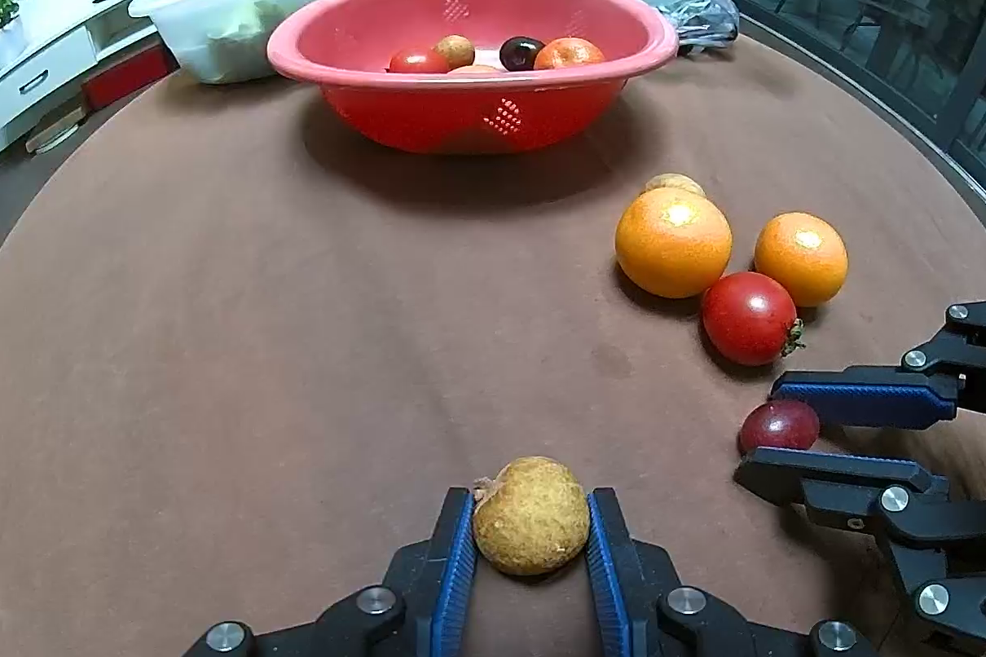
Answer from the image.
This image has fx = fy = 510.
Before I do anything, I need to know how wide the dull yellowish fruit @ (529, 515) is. 1.0 in
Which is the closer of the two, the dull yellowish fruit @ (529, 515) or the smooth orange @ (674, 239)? the dull yellowish fruit
